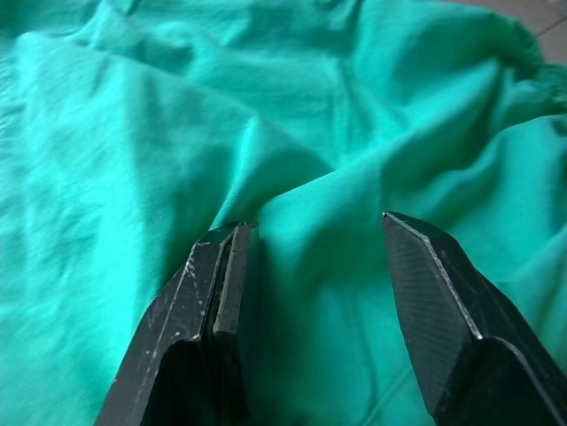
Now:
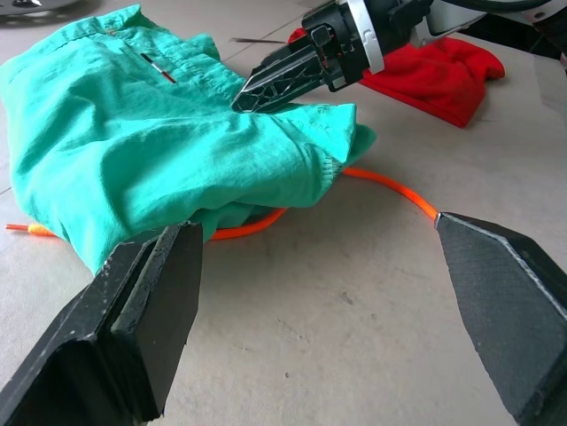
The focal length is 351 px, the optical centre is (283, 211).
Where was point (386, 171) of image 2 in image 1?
out of view
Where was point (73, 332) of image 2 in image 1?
on the gripper
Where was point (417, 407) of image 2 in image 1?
out of view
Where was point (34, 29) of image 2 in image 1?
out of view
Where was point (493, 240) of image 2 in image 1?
on the gripper
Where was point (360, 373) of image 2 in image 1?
out of view
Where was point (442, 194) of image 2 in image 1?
out of view
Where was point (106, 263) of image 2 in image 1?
on the gripper
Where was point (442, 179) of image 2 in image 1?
out of view
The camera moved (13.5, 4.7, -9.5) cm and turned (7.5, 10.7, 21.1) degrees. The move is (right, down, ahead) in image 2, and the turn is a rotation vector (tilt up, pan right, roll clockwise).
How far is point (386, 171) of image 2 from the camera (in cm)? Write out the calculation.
Same point in image 1: out of view, so can't triangulate
Estimated depth ~ 28.3 cm
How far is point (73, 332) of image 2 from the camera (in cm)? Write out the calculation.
Same point in image 1: it moves with the camera, so can't triangulate
Estimated depth ~ 5.5 cm
